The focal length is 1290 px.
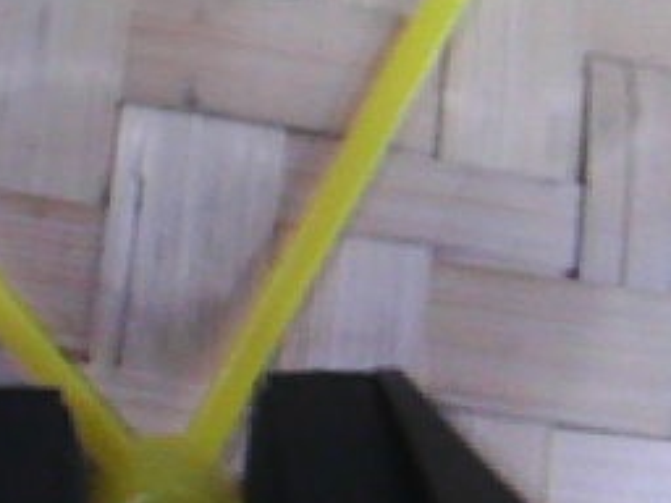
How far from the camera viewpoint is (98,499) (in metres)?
0.13

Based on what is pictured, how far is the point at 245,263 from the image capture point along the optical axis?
0.13 metres

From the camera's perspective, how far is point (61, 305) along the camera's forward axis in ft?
0.43

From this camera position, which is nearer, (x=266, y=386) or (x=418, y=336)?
(x=266, y=386)

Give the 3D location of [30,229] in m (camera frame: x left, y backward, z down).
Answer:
(0.031, -0.130, -0.002)

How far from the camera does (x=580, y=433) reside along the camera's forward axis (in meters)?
0.15

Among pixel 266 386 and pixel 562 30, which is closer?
pixel 266 386

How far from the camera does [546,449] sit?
0.14 m

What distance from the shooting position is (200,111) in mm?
134

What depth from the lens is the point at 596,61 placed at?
0.15m

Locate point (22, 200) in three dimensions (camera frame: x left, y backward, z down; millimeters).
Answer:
(32, -130, -5)

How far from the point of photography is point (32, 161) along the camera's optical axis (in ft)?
0.43

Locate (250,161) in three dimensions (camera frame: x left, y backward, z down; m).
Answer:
(0.009, -0.134, -0.009)

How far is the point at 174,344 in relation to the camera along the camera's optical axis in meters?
0.13

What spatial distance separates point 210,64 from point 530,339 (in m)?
0.04

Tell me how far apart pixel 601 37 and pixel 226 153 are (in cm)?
4.4

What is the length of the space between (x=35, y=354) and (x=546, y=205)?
0.06 meters
